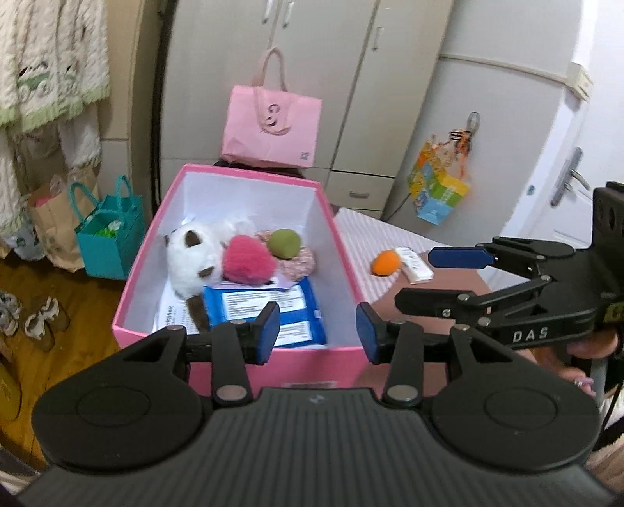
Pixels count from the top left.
the blue packet depth (from camera) (cm): 31.6
